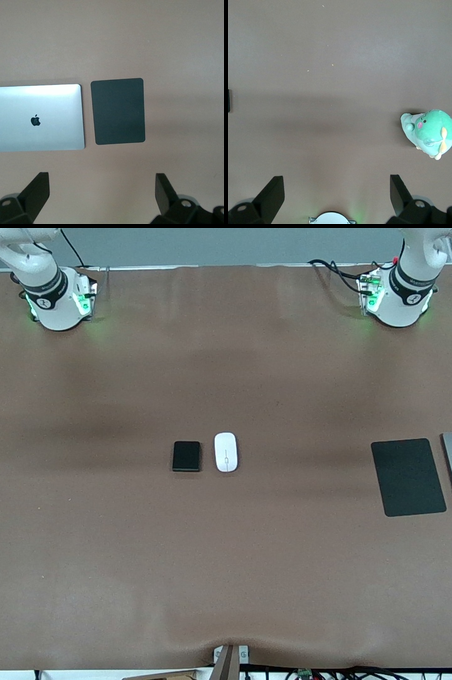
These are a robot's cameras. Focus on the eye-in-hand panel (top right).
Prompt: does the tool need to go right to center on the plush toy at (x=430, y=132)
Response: Yes

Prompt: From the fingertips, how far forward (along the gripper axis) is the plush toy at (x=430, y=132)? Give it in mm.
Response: 287 mm

